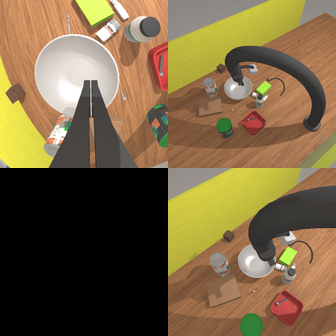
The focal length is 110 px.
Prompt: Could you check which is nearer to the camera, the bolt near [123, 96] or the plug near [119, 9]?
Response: The plug.

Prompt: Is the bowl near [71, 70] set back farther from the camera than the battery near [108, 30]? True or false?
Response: True.

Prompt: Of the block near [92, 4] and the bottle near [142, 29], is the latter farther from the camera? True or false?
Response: False.

